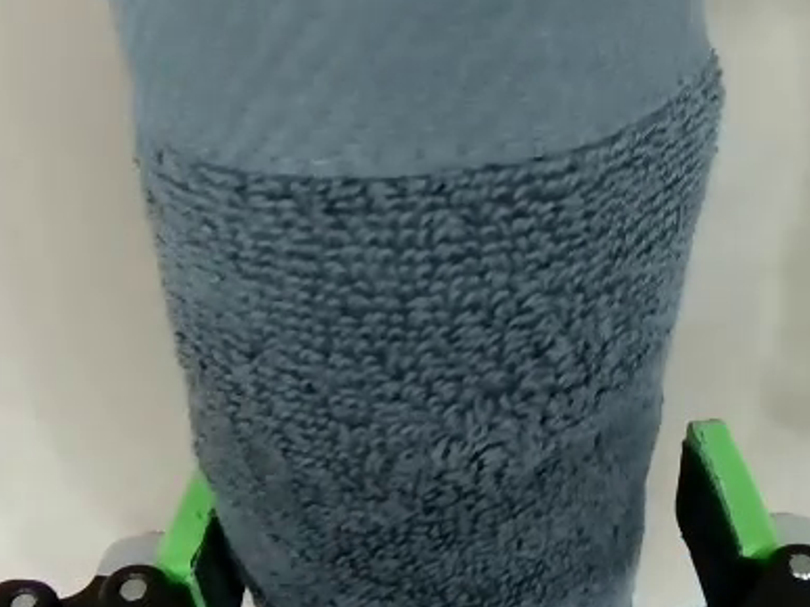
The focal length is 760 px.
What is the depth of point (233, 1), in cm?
6.5
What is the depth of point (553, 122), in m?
0.071
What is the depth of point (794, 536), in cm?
9.9
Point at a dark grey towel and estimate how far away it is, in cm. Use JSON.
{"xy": [419, 248], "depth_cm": 7.4}
